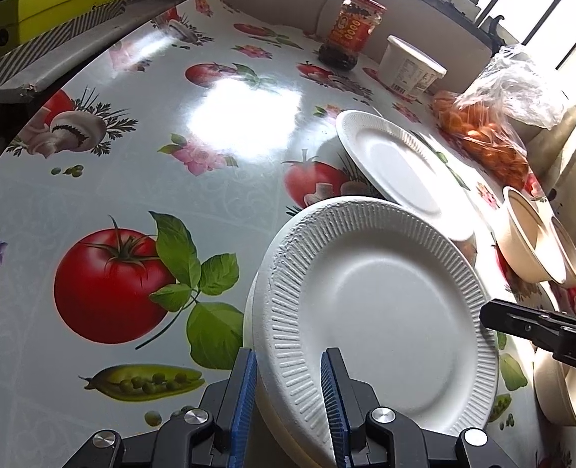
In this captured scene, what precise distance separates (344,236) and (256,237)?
5.4cm

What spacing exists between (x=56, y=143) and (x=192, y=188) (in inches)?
4.82

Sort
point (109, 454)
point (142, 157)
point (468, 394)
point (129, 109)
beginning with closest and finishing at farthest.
point (109, 454), point (468, 394), point (142, 157), point (129, 109)

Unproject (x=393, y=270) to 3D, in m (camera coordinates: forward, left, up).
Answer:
(0.188, -0.067, -0.022)

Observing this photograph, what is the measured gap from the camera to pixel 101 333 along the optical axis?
0.409 feet

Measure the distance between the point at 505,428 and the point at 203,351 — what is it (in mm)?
241

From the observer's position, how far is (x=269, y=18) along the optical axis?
540mm

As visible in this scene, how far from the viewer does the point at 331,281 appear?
6.51 inches

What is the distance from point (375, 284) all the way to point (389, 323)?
0.025m

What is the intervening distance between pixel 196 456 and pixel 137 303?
0.100 metres

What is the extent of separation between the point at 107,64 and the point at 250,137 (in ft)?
0.589

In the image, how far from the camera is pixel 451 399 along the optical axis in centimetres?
14.5

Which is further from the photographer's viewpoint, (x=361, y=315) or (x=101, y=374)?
(x=361, y=315)

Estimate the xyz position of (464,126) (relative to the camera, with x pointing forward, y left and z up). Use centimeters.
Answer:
(45.3, -30.5, 19.9)

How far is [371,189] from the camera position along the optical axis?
10.43 inches

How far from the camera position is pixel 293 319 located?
138 millimetres

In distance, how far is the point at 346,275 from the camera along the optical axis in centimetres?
17.3

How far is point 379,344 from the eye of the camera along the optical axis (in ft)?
0.504

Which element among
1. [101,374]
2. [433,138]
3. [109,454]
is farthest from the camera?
[433,138]

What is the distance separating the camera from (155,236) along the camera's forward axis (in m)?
0.167

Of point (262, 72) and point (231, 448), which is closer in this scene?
point (231, 448)

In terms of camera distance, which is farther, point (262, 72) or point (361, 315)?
point (262, 72)

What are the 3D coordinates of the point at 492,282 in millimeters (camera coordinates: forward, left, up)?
(262, -208, -42)
